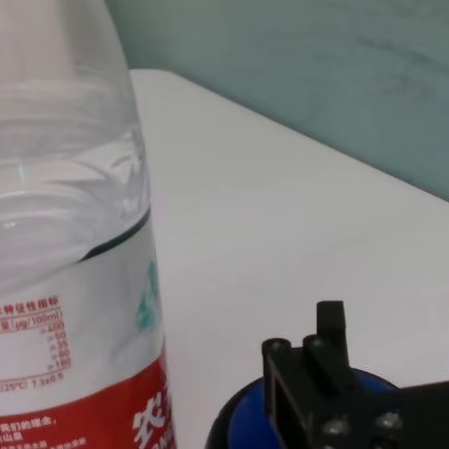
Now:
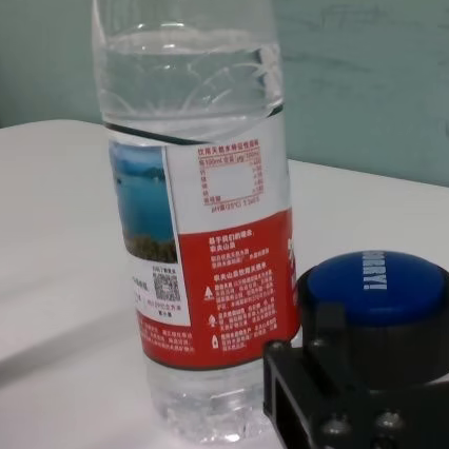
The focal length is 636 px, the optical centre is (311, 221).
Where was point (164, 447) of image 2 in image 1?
out of view
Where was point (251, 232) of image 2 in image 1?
[50, 420]
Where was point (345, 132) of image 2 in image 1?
[419, 144]
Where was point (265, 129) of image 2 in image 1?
[73, 278]
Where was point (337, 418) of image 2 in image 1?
on the gripper
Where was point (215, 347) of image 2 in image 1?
out of view
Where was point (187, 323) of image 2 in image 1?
out of view
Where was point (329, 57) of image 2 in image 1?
[411, 52]
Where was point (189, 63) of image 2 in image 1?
out of view
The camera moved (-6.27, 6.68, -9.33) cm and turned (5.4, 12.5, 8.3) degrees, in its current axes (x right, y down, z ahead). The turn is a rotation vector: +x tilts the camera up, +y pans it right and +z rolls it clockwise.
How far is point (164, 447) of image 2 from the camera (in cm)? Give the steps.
Match in image 1: out of view, so can't triangulate
Depth: about 25.1 cm
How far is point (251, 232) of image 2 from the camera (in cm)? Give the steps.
Match in image 1: (50, 420)
Lens distortion: small
Without the rotation = (50, 420) rotated by (-5.4, -12.5, -8.3) degrees = (-103, 571)
Parallax in x = -103 - 251 = -354 px
Pixels from centre = -103 - 311 = -414 px
Depth = (focal length * move right - pixels from centre * move ahead) / parallax = (636 * (-6.27) - (-414) * (-9.33)) / (-354) = (-3987.72 - 3862.62) / (-354) = -7850.34 / (-354) = 22.2 cm
